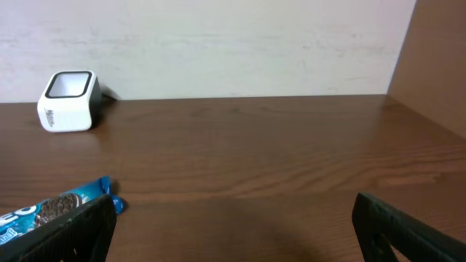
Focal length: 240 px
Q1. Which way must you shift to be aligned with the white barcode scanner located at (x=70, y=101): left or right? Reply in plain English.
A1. Easy: left.

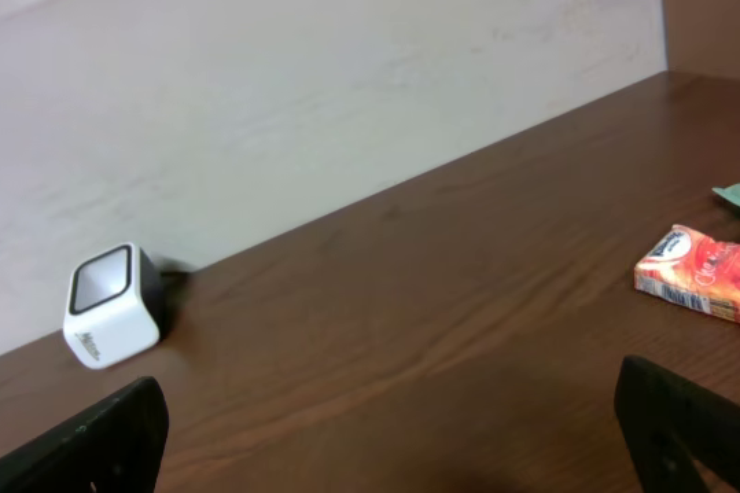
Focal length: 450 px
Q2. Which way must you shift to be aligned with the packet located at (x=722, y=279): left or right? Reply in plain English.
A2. Easy: right.

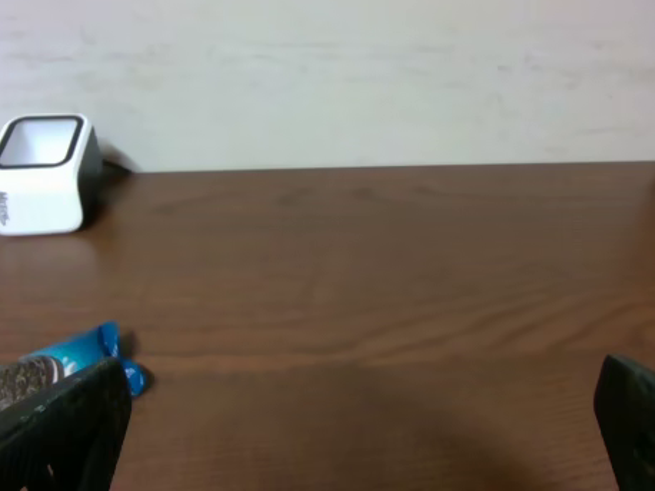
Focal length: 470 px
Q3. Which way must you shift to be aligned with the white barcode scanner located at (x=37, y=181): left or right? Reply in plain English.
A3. Easy: left.

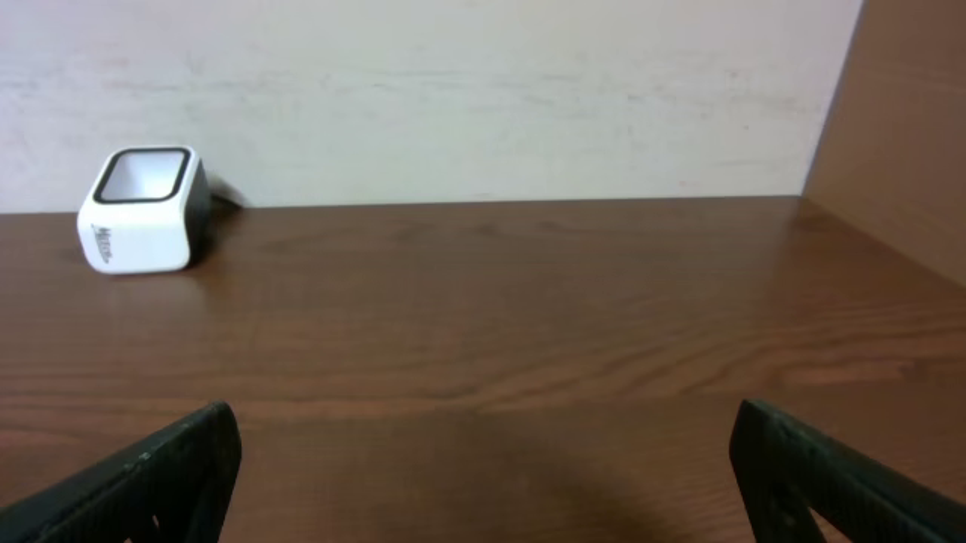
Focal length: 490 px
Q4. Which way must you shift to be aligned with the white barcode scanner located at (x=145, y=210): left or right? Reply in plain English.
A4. Easy: left.

